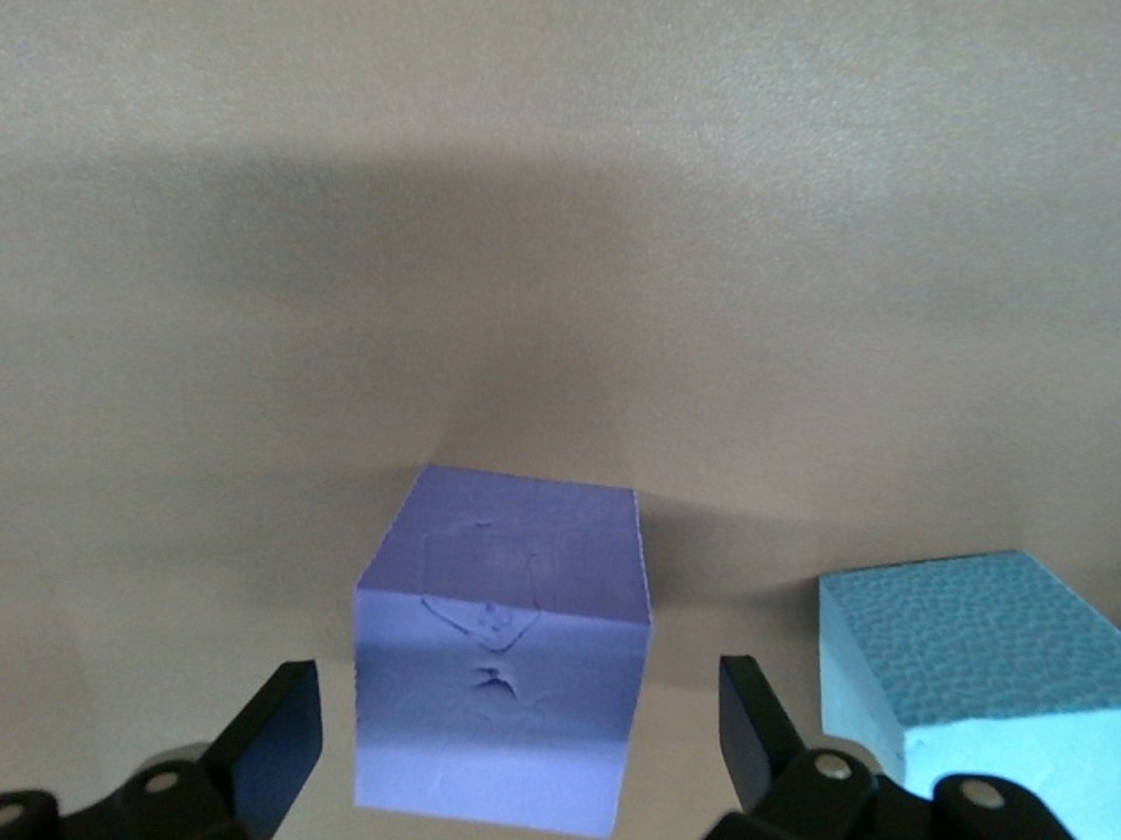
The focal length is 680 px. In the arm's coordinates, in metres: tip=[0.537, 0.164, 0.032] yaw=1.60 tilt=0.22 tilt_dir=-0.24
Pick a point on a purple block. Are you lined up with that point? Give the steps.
Purple block: at (500, 639)
Spot straight below the gripper: (520, 669)
Offset right in the picture ≈ -0.001 m
Offset up in the picture ≈ 0.026 m
Picture right, in the arm's axes = (cos(yaw), sin(yaw)) = (cos(1.60), sin(1.60)) = (-0.029, 1.000)
Picture up, in the arm's axes = (-sin(yaw), cos(yaw)) = (-1.000, -0.029)
Move = offset right × picture right + offset up × picture up = -0.001 × (-0.029, 1.000) + 0.026 × (-1.000, -0.029) = (-0.026, -0.002) m
New position = tip + move = (0.537, 0.164) + (-0.026, -0.002) = (0.511, 0.162) m
Length of the move = √((-0.026)² + (-0.002)²) = 0.026 m
Lined up (within 0.02 m)? 0.026 ≥ 0.02, so no
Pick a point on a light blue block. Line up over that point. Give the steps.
Light blue block: at (964, 657)
Spot straight below the gripper: (520, 669)
Offset right in the picture ≈ 0.105 m
Offset up in the picture ≈ 0.004 m
Picture right, in the arm's axes = (cos(yaw), sin(yaw)) = (cos(1.60), sin(1.60)) = (-0.029, 1.000)
Picture up, in the arm's axes = (-sin(yaw), cos(yaw)) = (-1.000, -0.029)
Move = offset right × picture right + offset up × picture up = 0.105 × (-0.029, 1.000) + 0.004 × (-1.000, -0.029) = (-0.007, 0.105) m
New position = tip + move = (0.537, 0.164) + (-0.007, 0.105) = (0.530, 0.269) m
Length of the move = √((-0.007)² + 0.105²) = 0.105 m
Lined up already (within 0.02 m)? 0.105 ≥ 0.02, so no
